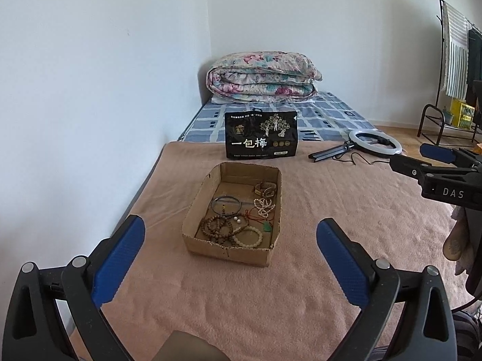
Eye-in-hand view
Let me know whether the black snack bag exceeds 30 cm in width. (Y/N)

N

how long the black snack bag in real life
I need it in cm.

23.3 cm

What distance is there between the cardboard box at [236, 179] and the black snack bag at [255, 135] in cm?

16.8 cm

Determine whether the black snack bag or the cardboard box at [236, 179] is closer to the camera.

the cardboard box

